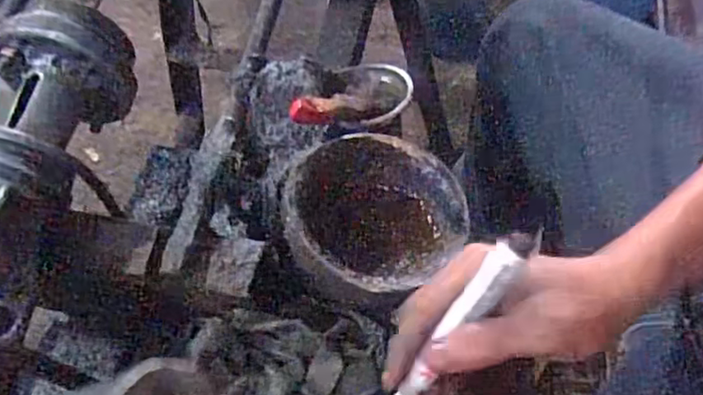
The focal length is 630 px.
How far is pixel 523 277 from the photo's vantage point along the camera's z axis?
313mm

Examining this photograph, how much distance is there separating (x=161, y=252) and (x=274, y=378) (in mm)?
107

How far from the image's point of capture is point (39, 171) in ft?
1.216

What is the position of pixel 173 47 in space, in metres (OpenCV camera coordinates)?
(-0.278, -0.234, 0.996)

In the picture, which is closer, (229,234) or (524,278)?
(524,278)

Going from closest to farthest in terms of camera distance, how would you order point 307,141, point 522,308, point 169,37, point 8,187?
point 522,308, point 8,187, point 307,141, point 169,37

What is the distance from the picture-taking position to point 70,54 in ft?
1.327

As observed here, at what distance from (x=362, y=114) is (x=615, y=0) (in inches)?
35.27

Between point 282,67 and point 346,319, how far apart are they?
0.194 metres

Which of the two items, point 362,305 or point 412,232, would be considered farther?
point 412,232

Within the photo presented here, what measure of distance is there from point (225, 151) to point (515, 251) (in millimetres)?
215

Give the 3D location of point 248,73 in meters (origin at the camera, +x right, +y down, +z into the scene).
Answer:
(-0.075, -0.090, 0.460)

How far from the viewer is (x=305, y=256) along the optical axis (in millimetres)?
418

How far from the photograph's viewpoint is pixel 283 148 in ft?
1.486

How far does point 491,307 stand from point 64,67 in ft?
0.996

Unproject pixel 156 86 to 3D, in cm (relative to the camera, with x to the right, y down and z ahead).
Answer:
(-42.3, -23.9, 137.9)

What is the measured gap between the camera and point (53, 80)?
0.411m

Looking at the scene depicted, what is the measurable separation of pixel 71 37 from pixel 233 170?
12.8cm

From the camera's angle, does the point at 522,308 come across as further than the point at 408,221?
No

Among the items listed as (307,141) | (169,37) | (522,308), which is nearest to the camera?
(522,308)

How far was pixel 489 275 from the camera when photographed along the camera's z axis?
1.031 feet

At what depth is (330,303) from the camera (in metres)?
0.417

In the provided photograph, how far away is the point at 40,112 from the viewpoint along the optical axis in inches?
16.45
